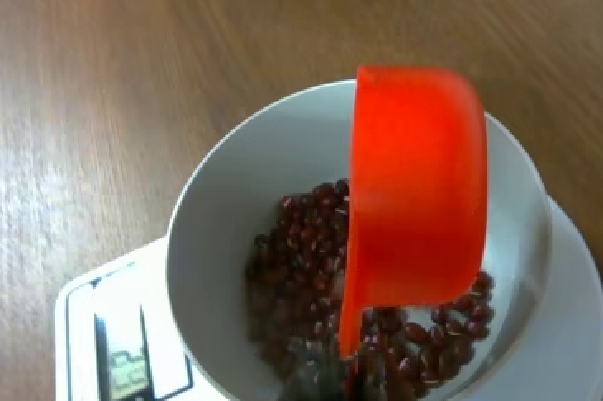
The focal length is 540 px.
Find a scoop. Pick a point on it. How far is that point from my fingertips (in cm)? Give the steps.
Where the fingertips would meet: at (354, 370), depth ≈ 9.5 cm
Scoop: at (420, 155), depth ≈ 10.2 cm
Forward = object depth - fingertip depth = 10.2 - 9.5 = 0.7 cm
Right of the fingertips ≈ 1.2 cm
Down from the fingertips ≈ -3.8 cm
Straight-line distance = √(forward² + right² + down²) = √(0.7² + 1.2² + (-3.8)²) = 4.0 cm
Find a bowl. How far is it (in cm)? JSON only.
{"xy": [281, 152], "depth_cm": 20.7}
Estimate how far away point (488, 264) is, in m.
0.19
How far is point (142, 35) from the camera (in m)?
0.37
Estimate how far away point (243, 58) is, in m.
0.34
